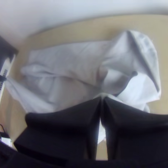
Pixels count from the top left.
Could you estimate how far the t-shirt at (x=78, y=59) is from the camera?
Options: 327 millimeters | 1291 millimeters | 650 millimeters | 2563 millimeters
327 millimeters
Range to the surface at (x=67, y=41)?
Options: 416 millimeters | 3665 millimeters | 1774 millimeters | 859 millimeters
416 millimeters
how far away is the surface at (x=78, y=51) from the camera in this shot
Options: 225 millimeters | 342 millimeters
342 millimeters
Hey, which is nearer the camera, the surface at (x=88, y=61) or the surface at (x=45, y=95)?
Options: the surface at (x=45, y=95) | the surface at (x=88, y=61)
the surface at (x=88, y=61)
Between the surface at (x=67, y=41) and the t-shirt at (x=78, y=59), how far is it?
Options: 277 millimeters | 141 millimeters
141 millimeters
